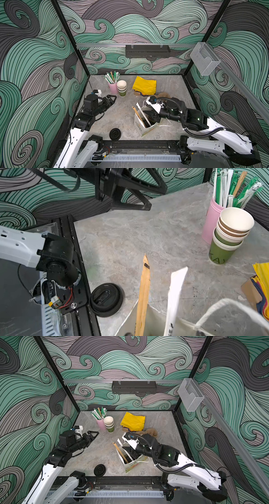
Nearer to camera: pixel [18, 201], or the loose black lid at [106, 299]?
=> the loose black lid at [106, 299]
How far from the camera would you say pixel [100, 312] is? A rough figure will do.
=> about 43 centimetres
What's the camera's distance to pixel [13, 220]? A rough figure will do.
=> about 68 centimetres
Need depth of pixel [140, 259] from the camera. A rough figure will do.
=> about 54 centimetres
